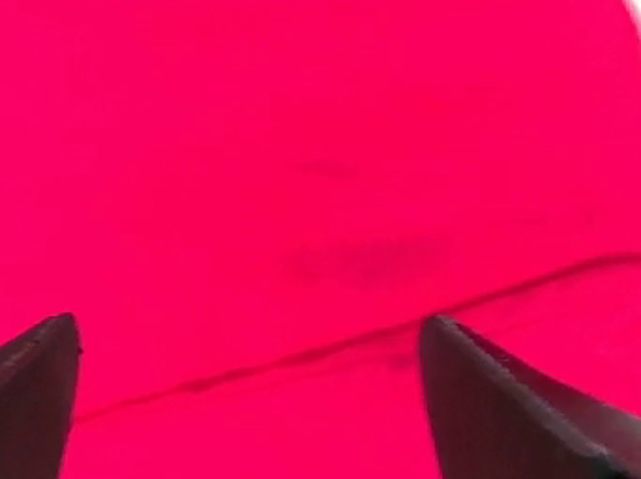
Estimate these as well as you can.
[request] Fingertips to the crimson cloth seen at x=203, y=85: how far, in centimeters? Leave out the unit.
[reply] 11
